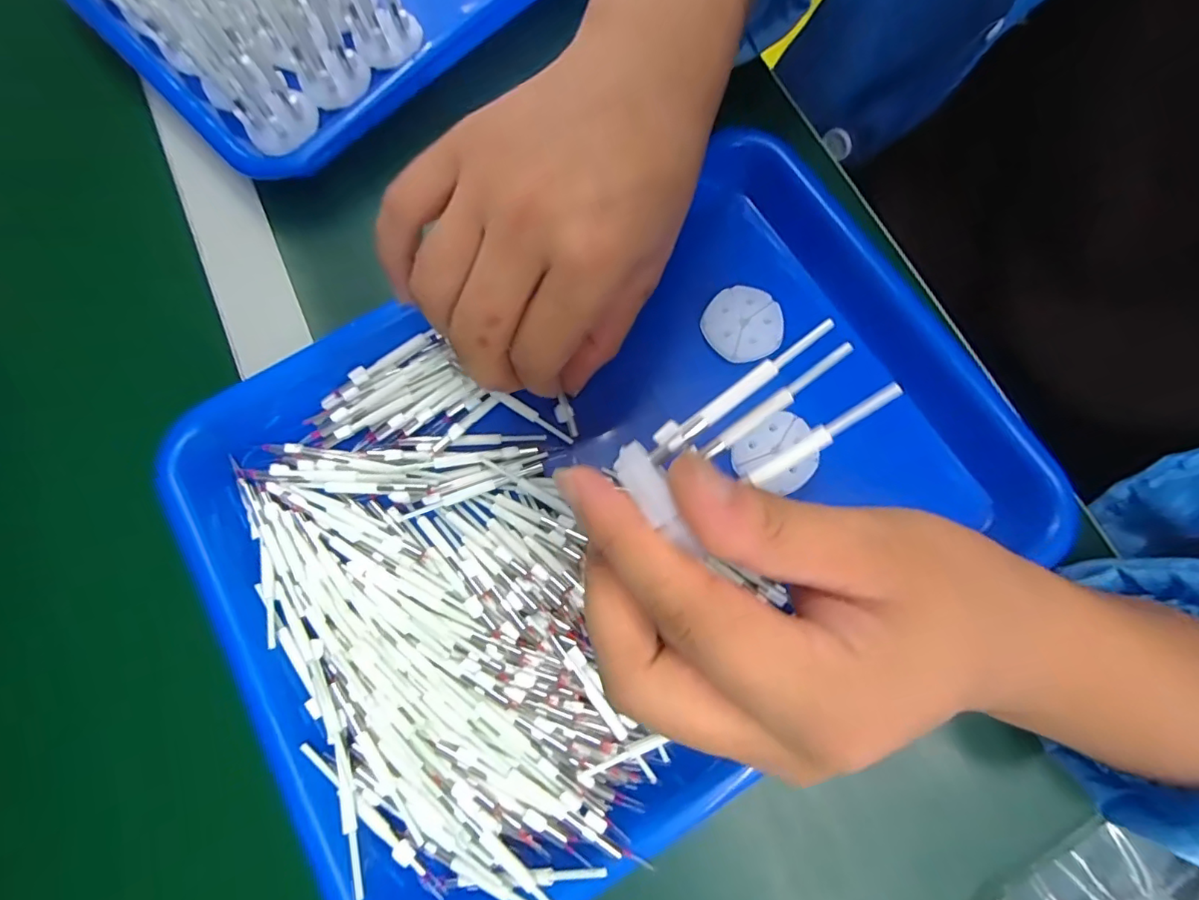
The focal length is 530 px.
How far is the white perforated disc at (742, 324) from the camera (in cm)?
26.0
